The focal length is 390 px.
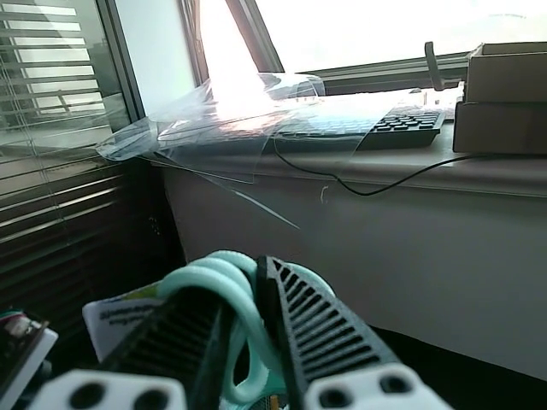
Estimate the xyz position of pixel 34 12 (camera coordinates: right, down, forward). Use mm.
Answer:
(-395, -316, 649)

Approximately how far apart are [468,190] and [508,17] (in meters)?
0.430

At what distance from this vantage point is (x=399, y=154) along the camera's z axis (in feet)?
1.582

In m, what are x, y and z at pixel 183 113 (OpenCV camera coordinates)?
(-0.175, -0.176, 0.780)

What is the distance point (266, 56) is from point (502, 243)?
0.654m

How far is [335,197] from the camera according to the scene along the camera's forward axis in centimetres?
53.7

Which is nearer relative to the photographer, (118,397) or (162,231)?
(118,397)

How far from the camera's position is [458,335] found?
0.510 metres

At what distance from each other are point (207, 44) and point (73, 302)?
2.029ft

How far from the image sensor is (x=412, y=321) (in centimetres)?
54.6

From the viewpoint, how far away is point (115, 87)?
30.36 inches

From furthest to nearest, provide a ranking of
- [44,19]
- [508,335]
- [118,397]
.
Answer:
1. [44,19]
2. [508,335]
3. [118,397]

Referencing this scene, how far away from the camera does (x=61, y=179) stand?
70.7cm

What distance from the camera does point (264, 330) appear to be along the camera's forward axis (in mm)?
114

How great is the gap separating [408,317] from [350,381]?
51.7 cm

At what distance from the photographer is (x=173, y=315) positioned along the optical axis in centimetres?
10.0

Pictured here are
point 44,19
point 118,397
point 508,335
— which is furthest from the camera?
point 44,19

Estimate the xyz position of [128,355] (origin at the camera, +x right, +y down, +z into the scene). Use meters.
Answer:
(-0.031, 0.034, 0.085)

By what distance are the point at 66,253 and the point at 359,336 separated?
2.457 ft

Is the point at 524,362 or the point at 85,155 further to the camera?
the point at 85,155

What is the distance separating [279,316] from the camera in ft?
0.342

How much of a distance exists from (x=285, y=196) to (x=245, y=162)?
3.39 inches
